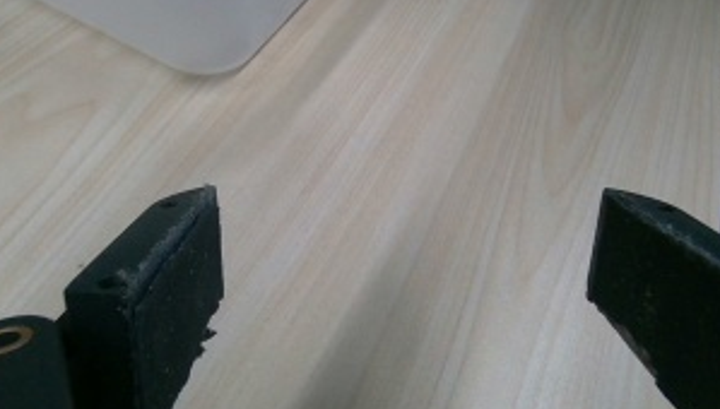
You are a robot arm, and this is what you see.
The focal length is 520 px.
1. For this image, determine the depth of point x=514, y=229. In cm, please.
19.2
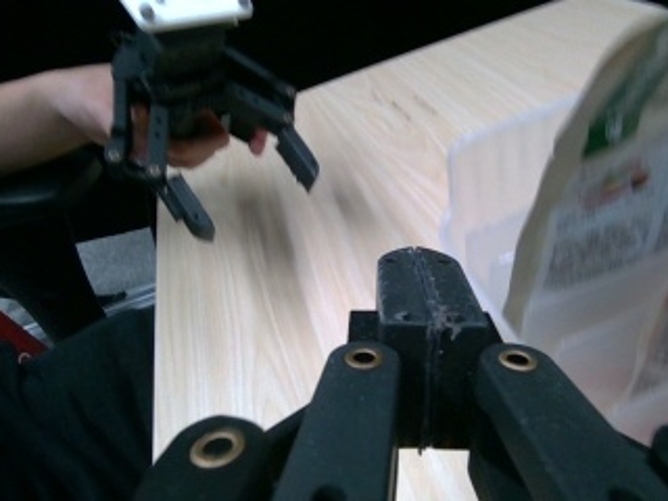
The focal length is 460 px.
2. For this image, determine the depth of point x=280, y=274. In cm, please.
33.5
